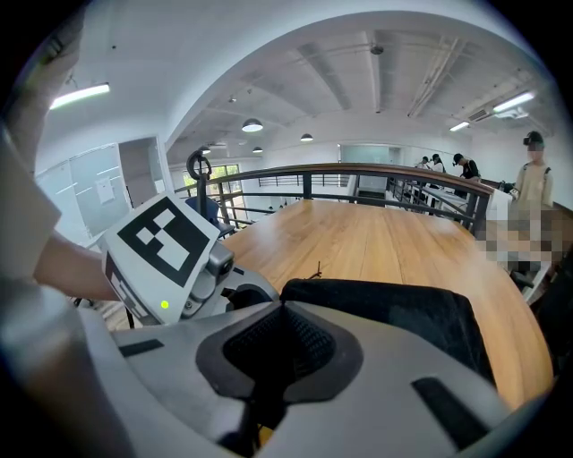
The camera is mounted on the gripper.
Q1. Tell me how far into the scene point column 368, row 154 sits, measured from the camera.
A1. Its depth is about 202.4 inches.

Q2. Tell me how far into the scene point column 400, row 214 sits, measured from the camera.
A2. Its depth is about 21.8 inches.

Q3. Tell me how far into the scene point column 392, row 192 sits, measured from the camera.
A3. Its depth is about 157.2 inches.

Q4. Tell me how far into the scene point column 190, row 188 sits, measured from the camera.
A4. Its depth is about 84.8 inches.

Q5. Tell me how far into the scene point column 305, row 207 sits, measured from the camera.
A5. Its depth is about 28.1 inches.

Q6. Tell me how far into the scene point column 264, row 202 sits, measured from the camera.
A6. Its depth is about 293.8 inches.

